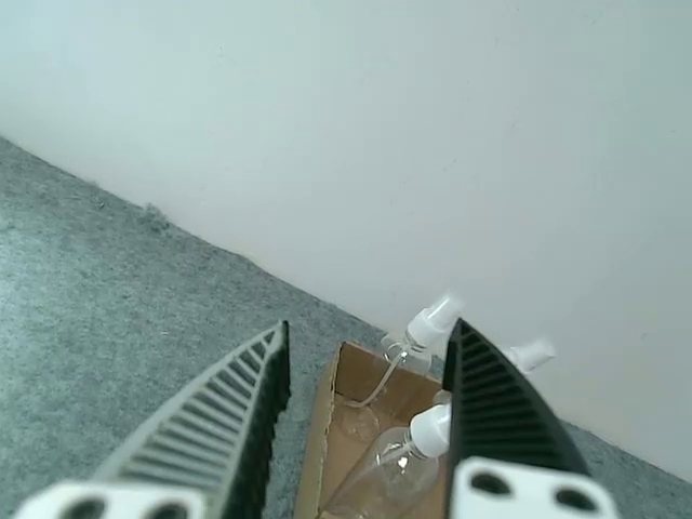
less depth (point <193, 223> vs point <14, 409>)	point <14, 409>
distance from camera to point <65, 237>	38.4 centimeters
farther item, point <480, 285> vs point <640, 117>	point <480, 285>
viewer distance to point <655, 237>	44.1 centimeters
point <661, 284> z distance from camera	46.3 centimeters
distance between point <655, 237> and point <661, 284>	5.2 centimeters
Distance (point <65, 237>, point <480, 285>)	38.3 centimeters
